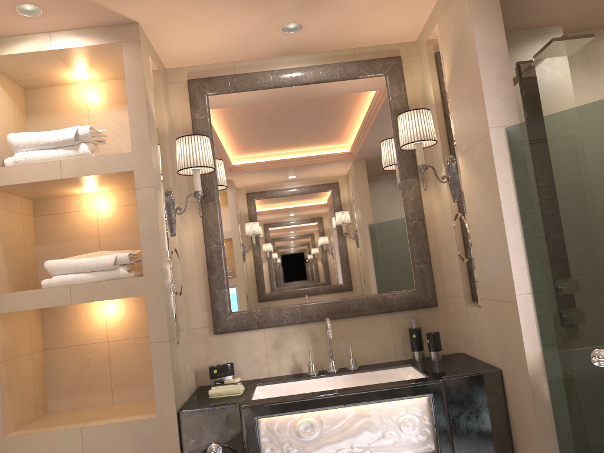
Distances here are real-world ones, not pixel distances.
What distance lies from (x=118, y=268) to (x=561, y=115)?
13.9 feet

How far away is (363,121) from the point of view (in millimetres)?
2722

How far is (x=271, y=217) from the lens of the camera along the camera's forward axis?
2661mm

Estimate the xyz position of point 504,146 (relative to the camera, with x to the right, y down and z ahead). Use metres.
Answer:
(0.76, -0.30, 1.98)

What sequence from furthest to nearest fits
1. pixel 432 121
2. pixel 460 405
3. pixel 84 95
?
pixel 84 95 → pixel 432 121 → pixel 460 405

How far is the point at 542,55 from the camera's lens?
2474 mm

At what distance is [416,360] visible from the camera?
8.29 feet

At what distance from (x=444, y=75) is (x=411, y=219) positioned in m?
0.71

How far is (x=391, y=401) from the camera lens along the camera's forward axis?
82.0 inches

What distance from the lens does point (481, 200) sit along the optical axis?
214cm

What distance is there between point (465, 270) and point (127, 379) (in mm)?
1668

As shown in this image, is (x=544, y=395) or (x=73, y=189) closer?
(x=544, y=395)

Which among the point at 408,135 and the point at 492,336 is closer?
the point at 492,336

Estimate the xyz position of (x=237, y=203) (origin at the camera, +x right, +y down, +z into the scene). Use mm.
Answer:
(-329, -116, 2666)

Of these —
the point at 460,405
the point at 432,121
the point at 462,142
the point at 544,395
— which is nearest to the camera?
the point at 544,395

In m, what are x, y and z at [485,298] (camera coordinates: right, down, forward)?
(0.78, 0.31, 2.23)

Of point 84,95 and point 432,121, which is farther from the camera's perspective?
point 84,95

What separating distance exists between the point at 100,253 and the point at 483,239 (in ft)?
5.43

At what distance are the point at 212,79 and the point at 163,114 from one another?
362mm

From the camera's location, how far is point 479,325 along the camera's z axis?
7.71 ft

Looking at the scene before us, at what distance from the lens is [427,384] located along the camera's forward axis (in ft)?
6.82

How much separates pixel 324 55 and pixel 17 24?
1432mm

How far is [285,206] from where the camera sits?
105 inches
